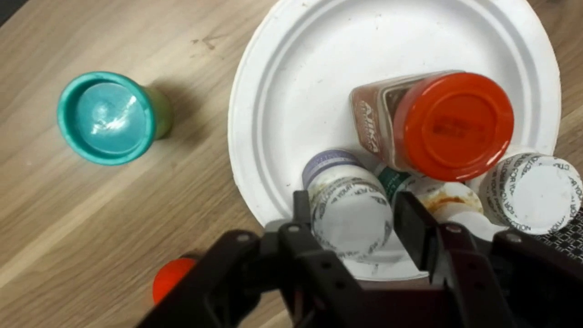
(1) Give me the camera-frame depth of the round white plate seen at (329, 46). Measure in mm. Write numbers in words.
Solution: Two hundred twenty-two millimetres.
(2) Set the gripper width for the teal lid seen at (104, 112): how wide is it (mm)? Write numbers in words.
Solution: Fifty-one millimetres.
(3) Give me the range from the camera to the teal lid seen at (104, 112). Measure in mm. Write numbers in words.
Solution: One hundred eighty-two millimetres.
